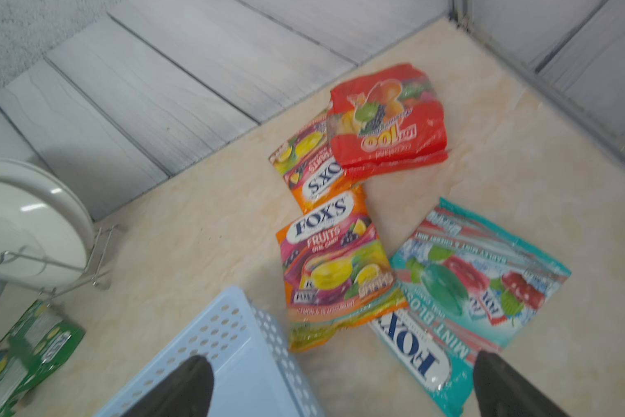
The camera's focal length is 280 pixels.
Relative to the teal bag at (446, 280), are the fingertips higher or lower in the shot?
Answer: lower
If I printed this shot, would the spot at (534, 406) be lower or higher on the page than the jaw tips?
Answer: lower
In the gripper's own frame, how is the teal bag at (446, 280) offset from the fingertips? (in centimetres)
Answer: 9.7 cm to the right / 9.6 cm down / 14.7 cm forward
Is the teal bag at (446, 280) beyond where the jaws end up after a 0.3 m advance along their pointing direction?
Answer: no
